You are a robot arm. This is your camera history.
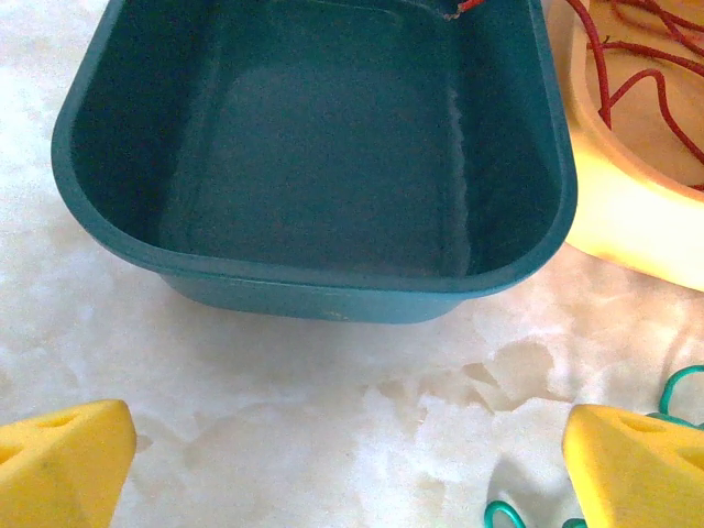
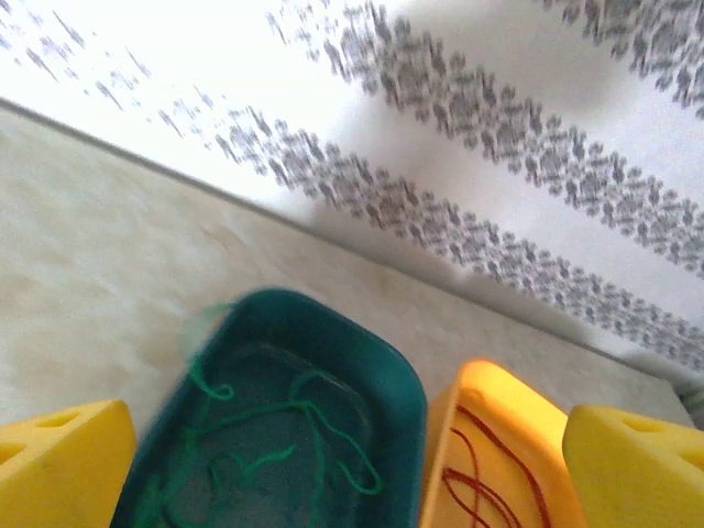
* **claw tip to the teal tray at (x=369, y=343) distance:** 255 millimetres.
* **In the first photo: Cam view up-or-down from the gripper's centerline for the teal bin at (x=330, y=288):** Up.
